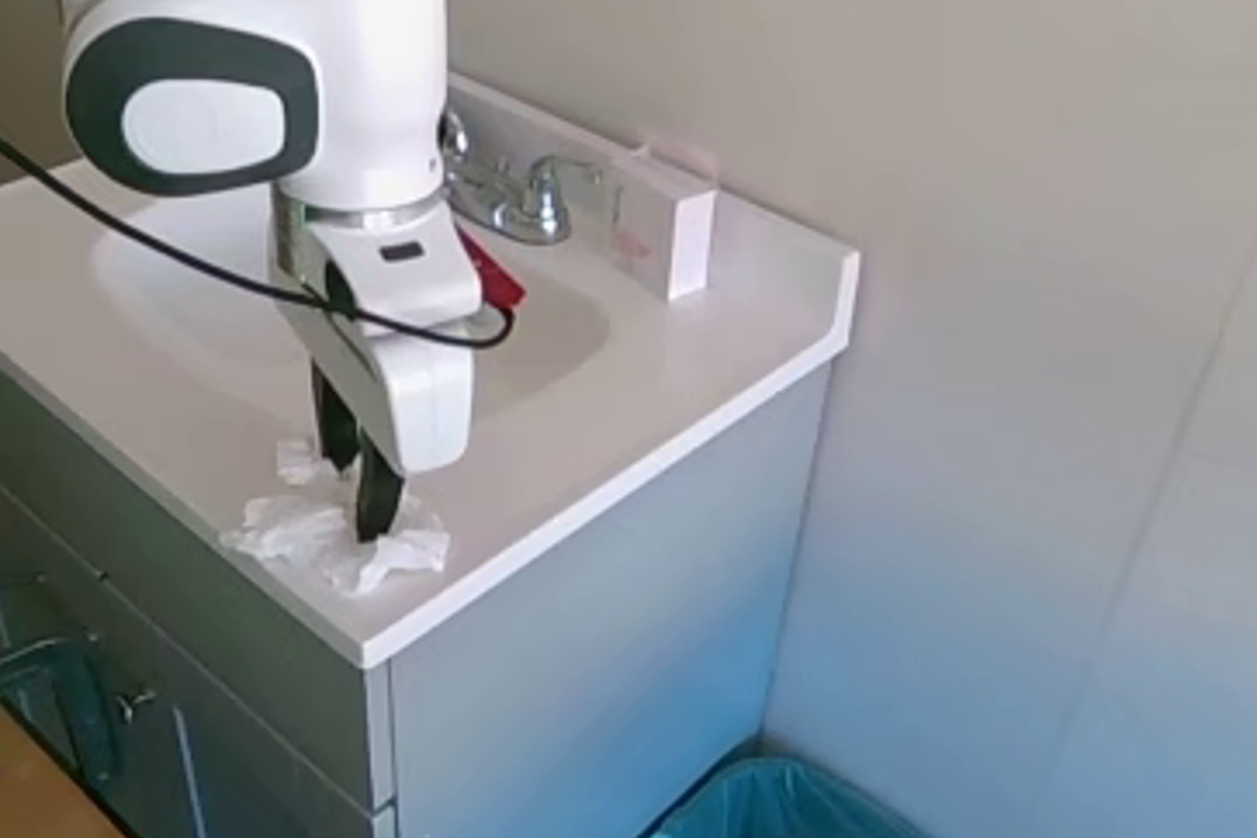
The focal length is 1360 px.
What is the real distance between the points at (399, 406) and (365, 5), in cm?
18.7
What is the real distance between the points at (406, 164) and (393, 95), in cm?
3.9
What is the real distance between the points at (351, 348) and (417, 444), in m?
0.070
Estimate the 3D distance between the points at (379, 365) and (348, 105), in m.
0.122
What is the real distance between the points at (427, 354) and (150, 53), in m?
0.185
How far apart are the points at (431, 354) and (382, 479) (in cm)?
12.3
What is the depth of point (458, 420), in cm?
67.9
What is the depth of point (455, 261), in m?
0.666
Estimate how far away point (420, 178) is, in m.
0.667
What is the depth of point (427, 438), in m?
0.674
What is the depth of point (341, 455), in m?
0.814
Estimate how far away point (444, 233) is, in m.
0.680
